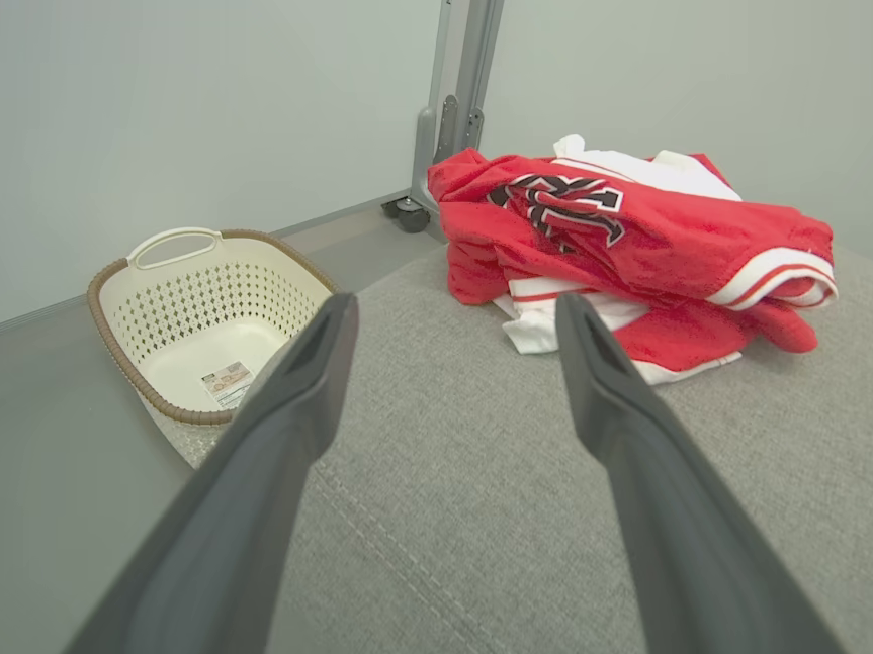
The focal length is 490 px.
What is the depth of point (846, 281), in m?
0.369
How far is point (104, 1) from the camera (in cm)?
50.8
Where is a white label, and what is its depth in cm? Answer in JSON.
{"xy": [226, 385], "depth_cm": 65.7}
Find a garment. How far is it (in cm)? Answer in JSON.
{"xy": [693, 264], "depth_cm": 23.5}
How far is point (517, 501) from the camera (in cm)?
21.3
